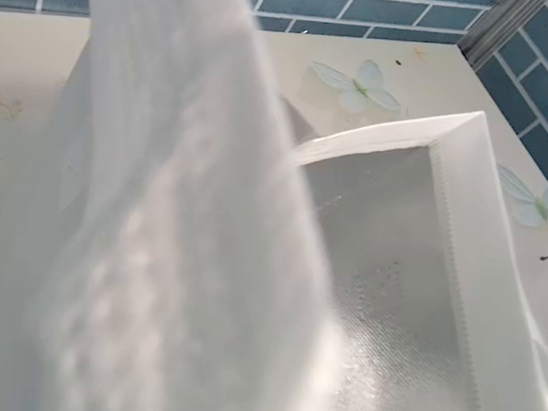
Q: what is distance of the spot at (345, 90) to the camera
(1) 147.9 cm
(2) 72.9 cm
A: (2) 72.9 cm
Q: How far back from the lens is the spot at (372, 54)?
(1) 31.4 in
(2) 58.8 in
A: (1) 31.4 in
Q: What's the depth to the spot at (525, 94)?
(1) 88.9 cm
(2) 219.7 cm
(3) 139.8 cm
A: (1) 88.9 cm
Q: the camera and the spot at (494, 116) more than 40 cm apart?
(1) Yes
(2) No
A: (1) Yes
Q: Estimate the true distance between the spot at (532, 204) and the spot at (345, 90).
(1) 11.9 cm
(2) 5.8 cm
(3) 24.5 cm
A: (3) 24.5 cm
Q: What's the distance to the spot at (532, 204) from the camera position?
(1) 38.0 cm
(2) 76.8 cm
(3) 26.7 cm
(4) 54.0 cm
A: (2) 76.8 cm
